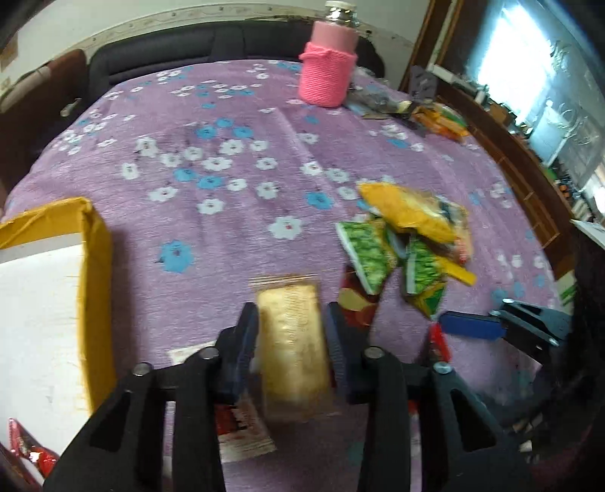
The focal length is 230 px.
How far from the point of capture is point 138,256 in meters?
0.14

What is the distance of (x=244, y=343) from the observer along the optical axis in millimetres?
88

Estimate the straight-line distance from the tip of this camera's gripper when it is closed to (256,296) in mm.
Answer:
23

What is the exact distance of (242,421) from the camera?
0.308 ft

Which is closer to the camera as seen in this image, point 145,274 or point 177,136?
point 145,274

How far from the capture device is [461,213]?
0.20 meters

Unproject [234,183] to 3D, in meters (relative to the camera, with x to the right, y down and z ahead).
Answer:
(-0.049, -0.057, 0.193)

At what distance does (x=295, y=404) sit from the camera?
0.10 m

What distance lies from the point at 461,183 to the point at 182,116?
1.273 feet

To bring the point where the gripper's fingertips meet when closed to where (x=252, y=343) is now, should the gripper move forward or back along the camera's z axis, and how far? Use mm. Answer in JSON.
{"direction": "back", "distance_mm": 33}

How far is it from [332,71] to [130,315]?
0.37 metres

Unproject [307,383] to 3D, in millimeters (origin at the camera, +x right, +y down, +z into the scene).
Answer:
(8, 67, 102)

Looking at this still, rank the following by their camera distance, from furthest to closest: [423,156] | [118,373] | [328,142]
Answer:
[423,156], [328,142], [118,373]

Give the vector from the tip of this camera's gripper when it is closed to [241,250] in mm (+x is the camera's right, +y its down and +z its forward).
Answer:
(-35, -33, 30)

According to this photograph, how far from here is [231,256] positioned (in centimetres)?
15.7

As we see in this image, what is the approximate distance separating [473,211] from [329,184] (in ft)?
0.65

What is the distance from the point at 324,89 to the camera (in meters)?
0.29

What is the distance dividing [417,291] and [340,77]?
1.040 feet

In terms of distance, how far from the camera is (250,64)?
390mm

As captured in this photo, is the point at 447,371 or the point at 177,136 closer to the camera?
the point at 447,371

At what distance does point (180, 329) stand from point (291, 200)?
13.0 centimetres

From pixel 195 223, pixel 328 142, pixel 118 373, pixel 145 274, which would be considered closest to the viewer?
pixel 118 373

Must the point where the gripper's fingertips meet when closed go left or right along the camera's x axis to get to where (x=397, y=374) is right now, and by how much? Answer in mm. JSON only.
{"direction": "right", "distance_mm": 35}

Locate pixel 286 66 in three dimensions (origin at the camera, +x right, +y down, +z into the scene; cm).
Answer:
(-1.1, -40.7, 40.4)

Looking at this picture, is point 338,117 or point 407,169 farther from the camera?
point 338,117

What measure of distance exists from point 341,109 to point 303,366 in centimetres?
35.8

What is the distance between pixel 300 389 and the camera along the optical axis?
100mm
